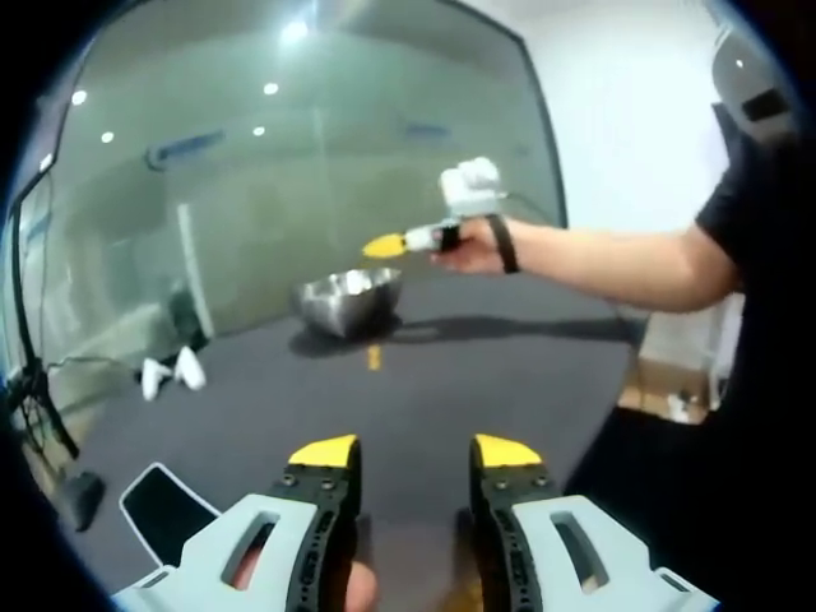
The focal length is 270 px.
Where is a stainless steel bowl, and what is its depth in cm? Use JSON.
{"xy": [347, 305], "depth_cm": 37.2}
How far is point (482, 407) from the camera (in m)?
0.237
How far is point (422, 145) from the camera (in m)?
0.841
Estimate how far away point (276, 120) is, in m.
0.549
